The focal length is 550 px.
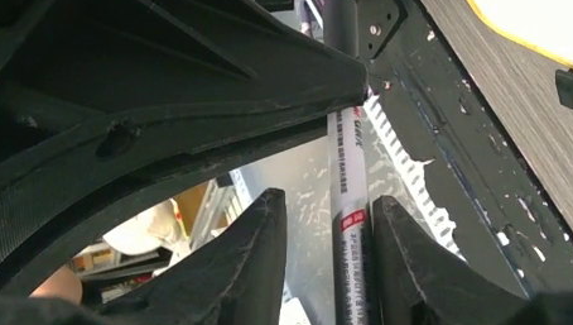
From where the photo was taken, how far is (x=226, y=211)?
0.951 meters

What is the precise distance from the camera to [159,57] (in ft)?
0.438

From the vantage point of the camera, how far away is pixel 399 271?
0.301 feet

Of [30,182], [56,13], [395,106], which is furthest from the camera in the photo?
[395,106]

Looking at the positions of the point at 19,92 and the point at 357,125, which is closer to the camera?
the point at 19,92

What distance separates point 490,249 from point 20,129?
15.97 inches

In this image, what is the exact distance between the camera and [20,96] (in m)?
0.104

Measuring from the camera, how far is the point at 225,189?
91.8cm

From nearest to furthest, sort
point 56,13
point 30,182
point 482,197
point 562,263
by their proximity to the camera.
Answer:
point 30,182
point 56,13
point 562,263
point 482,197

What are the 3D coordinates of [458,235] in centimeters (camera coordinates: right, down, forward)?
(15.0, 6.4, 46.7)

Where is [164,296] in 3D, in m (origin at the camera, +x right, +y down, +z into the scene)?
(-0.017, 0.018, 0.079)

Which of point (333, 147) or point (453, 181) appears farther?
point (453, 181)

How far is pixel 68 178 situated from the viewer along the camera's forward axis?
10.4 cm

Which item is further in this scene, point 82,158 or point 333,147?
point 333,147

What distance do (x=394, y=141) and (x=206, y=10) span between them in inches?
15.46

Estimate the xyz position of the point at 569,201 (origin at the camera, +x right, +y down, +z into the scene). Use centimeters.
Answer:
(19.9, 2.8, 36.7)

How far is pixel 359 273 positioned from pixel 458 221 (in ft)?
1.215

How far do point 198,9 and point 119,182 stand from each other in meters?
0.053

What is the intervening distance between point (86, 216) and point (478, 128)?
1.205ft

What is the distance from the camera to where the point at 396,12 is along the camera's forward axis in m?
0.475

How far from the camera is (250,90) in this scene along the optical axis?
13.7cm

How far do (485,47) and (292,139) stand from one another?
30.9cm

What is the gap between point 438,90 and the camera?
1.507ft
